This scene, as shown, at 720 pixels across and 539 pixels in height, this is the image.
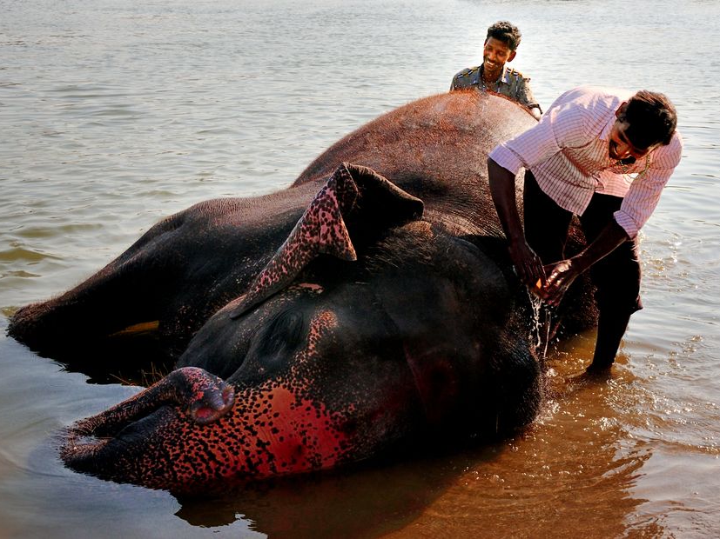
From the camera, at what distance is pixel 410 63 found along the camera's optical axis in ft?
62.9

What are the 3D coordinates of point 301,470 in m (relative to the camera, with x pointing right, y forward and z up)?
(-0.22, 3.66, -0.77)

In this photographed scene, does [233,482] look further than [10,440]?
No

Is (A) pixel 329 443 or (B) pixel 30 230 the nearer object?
(A) pixel 329 443

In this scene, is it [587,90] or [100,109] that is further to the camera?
[100,109]

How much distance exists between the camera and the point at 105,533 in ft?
11.5

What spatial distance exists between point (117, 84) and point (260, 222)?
1065cm

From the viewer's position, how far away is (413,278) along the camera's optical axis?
156 inches

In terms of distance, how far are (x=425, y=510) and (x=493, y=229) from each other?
1.36 meters

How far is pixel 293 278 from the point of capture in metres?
3.92

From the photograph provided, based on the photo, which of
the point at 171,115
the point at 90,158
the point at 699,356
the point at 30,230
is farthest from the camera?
the point at 171,115

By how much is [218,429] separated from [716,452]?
2308 millimetres

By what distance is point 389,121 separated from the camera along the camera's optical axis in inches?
217

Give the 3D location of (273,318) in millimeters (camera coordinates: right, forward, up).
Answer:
(-342, 3803, -195)

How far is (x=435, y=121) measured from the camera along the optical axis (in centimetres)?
526

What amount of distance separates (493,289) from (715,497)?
1244mm

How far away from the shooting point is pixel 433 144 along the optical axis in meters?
5.00

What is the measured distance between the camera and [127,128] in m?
11.6

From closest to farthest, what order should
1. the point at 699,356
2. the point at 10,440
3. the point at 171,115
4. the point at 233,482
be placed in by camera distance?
the point at 233,482 < the point at 10,440 < the point at 699,356 < the point at 171,115

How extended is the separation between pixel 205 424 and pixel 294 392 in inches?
13.6

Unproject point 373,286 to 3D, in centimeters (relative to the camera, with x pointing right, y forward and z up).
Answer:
(6, 389, -7)

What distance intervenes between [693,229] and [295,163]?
416 cm

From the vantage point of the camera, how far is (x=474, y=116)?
5.30 meters
